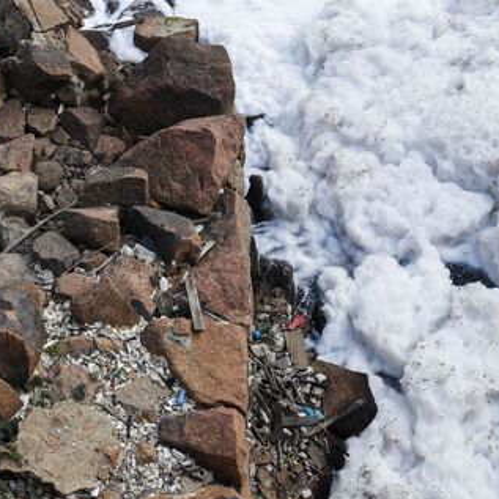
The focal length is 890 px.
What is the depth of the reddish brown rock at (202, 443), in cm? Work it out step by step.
Opposite edges: (160, 420), (249, 478)
Physical size ≈ 38.8 cm
Size in the image = √((249 - 160)² + (478 - 420)²) = 106 px
Depth = focal length × physical size / size in the image = 890 × 38.8 / 106 = 325.8 cm
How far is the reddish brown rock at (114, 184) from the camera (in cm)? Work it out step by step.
Opposite edges: (78, 194), (150, 195)
Physical size ≈ 31.6 cm
Size in the image = √((150 - 78)² + (195 - 194)²) = 72 px
Depth = focal length × physical size / size in the image = 890 × 31.6 / 72 = 390.6 cm
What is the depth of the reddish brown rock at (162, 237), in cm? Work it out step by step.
Opposite edges: (123, 217), (200, 250)
Physical size ≈ 36.3 cm
Size in the image = √((200 - 123)² + (250 - 217)²) = 84 px
Depth = focal length × physical size / size in the image = 890 × 36.3 / 84 = 384.6 cm
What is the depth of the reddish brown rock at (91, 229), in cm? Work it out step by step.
Opposite edges: (61, 229), (121, 229)
Physical size ≈ 25.1 cm
Size in the image = 121 - 61 = 60 px
Depth = focal length × physical size / size in the image = 890 × 25.1 / 60 = 372.3 cm
